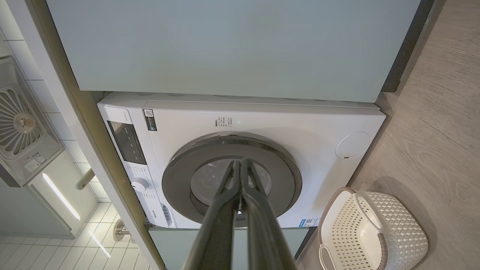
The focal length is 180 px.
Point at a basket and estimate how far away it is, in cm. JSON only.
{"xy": [360, 243], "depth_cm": 62.9}
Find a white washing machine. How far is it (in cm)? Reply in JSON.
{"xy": [180, 134], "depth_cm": 51.9}
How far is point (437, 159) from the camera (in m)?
0.41
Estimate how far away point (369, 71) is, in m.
0.46
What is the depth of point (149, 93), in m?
0.50
